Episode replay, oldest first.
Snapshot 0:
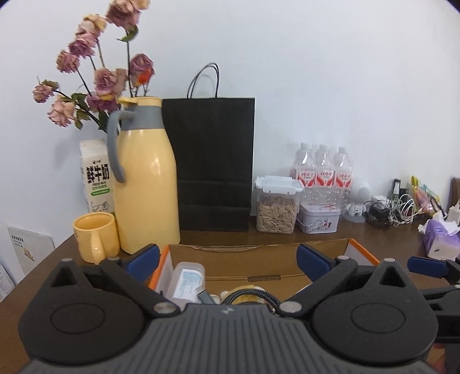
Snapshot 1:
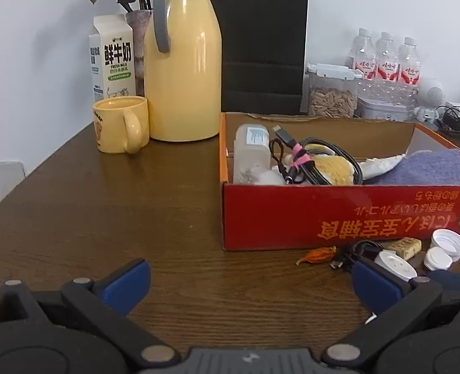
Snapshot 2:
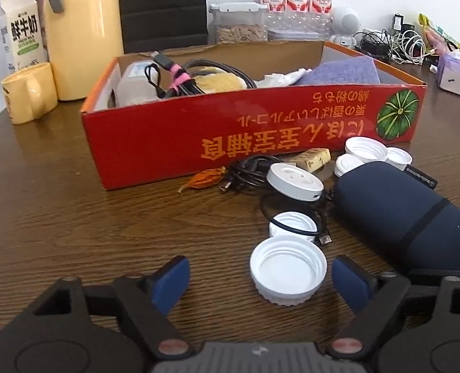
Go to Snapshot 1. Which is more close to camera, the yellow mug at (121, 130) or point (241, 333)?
Point (241, 333).
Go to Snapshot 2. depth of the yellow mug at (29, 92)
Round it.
14 inches.
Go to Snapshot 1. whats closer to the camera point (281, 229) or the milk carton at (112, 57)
Point (281, 229).
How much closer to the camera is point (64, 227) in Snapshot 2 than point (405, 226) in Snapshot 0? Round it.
13 inches.
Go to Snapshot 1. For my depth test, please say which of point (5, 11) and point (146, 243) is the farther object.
Point (5, 11).
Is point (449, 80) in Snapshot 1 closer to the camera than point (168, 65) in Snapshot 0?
No.
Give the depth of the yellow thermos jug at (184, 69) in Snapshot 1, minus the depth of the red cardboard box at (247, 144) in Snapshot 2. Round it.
10 inches.
